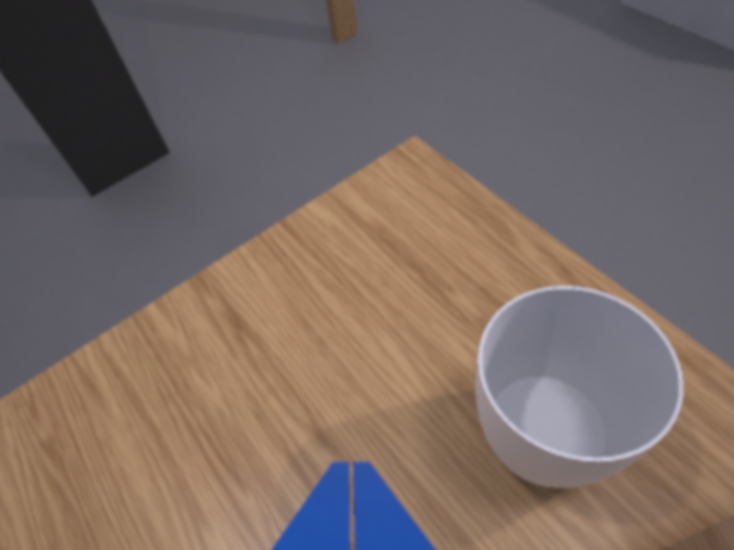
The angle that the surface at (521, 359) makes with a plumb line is 12°.
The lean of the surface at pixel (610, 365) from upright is 8°.
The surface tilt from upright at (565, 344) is 8°.
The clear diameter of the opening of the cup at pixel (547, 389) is 7 cm.
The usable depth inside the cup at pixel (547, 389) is 7 cm.
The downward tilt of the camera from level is 55°.
